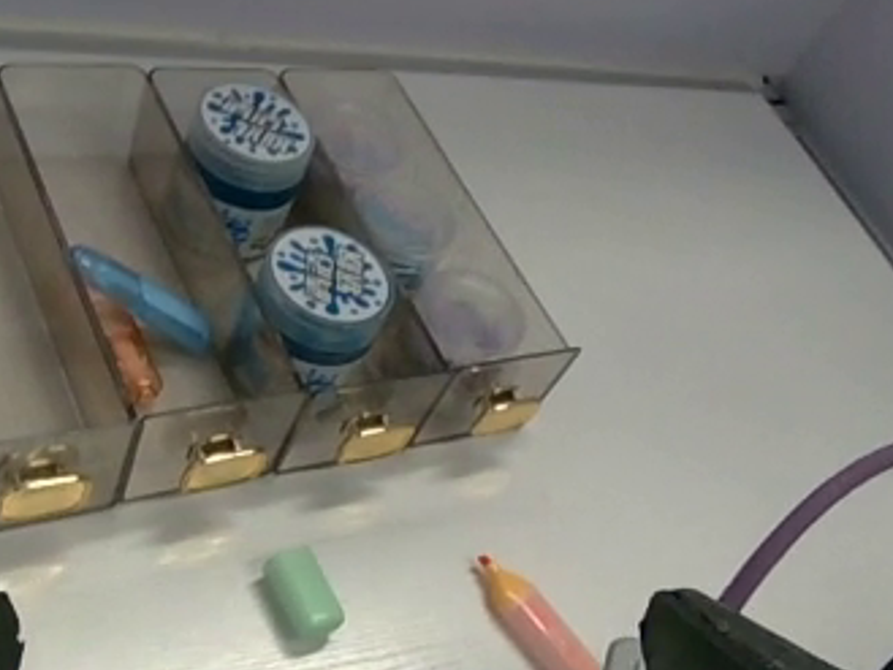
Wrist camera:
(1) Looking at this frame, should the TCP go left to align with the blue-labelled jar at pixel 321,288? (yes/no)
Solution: Yes
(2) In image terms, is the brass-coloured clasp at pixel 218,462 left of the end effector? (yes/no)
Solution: Yes
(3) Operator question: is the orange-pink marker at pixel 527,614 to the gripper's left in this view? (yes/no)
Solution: No
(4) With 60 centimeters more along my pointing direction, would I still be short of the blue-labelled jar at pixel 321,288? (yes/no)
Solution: No
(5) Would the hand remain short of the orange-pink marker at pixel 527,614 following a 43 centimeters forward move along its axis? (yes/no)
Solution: No
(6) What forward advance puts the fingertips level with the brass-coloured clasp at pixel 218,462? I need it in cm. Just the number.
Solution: 21.8
